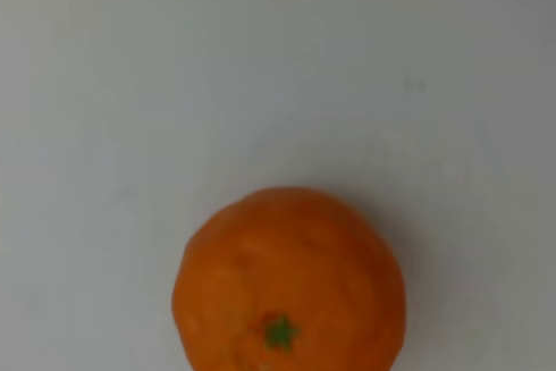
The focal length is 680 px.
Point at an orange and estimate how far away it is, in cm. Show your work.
Pixel: (288, 303)
Edges: (173, 308), (404, 308)
Span in the image = 404 − 173 = 231 px
True span ≈ 6.9 cm
Depth = focal length × true span / span in the image = 680 × 6.9 / 231 = 20.3 cm
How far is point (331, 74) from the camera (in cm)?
24.0
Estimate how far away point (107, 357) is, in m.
0.260
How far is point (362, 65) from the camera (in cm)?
23.9
